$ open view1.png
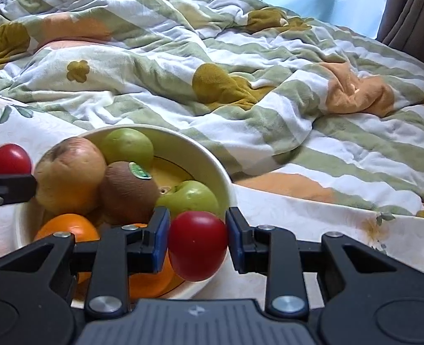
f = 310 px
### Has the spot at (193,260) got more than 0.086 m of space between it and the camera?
Yes.

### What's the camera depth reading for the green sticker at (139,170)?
0.245 m.

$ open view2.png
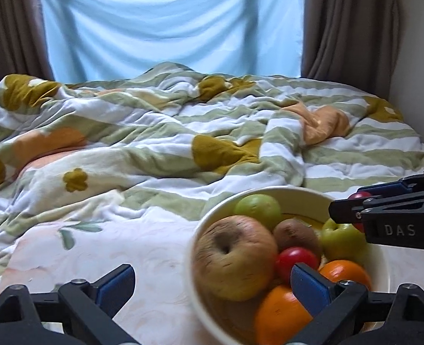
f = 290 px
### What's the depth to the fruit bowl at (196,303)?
0.202 m.

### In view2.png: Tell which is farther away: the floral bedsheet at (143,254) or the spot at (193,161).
The spot at (193,161).

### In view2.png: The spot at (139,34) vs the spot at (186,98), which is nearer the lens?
The spot at (186,98).

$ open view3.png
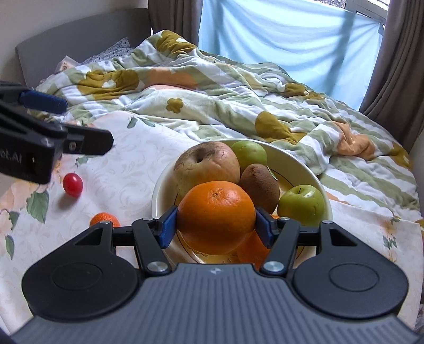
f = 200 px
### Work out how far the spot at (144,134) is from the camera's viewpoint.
0.306 m.

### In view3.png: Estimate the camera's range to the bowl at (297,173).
0.238 m.

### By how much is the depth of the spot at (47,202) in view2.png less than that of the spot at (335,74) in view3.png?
0.436 m.

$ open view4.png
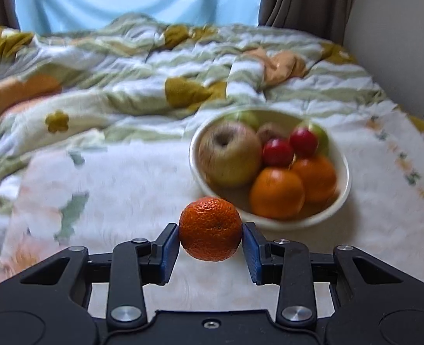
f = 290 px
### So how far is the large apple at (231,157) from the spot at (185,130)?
0.374 m.

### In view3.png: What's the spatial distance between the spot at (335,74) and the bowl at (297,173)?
1.197 m.

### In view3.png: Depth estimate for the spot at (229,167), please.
0.179 m.

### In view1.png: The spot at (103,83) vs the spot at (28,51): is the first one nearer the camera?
Yes.

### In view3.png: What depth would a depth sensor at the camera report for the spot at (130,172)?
0.248 m.

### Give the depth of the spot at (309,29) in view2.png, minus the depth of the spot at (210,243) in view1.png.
1.006 m.

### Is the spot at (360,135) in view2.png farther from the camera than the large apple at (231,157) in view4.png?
Yes.

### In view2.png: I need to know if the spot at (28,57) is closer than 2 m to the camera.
Yes.

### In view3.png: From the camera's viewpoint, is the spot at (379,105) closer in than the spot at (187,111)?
No.

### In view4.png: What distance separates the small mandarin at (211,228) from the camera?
0.126 m.

